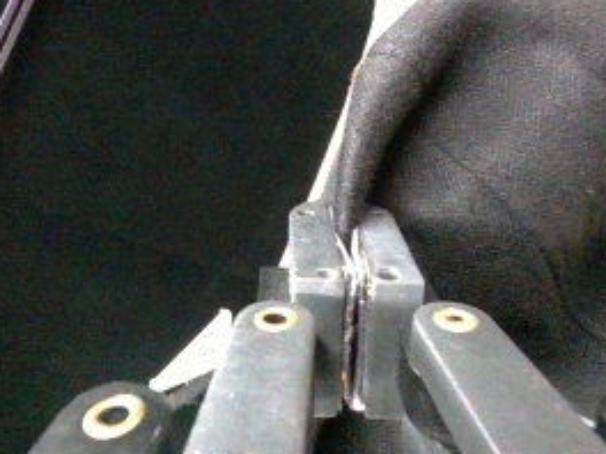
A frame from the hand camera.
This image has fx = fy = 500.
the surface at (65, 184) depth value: 1.1 m
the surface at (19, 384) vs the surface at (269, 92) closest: The surface at (19, 384)
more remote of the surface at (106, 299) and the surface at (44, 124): The surface at (106, 299)
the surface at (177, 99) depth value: 1.3 m
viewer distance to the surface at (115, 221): 1.2 m
